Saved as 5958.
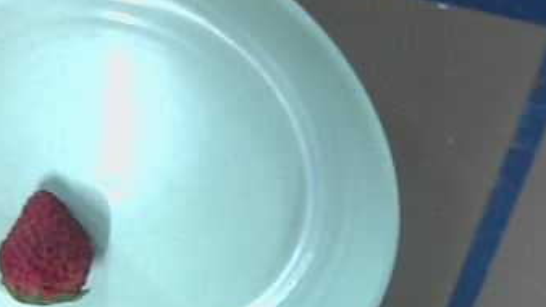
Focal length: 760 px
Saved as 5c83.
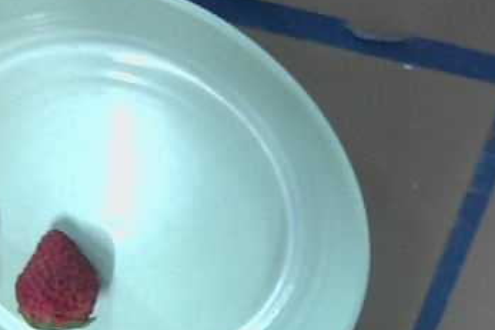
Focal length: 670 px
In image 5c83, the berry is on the left.
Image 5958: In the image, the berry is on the left.
